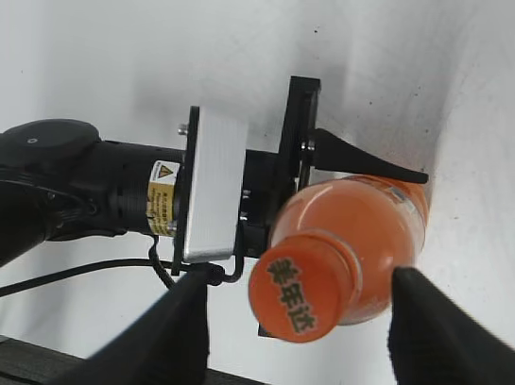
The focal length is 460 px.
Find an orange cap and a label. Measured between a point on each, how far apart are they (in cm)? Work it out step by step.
Orange cap: at (303, 282), depth: about 13.2 cm
Label: at (163, 179), depth: about 28.0 cm
Offset in the image plane: about 9.3 cm
Depth offset = 28.0 - 13.2 = 14.8 cm
Total distance = sqrt(offset in the image plane^2 + depth offset^2) = sqrt(9.3^2 + 14.8^2) = 17.5 cm
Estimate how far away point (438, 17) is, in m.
0.331
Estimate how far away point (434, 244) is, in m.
0.353
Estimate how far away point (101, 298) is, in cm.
45.2
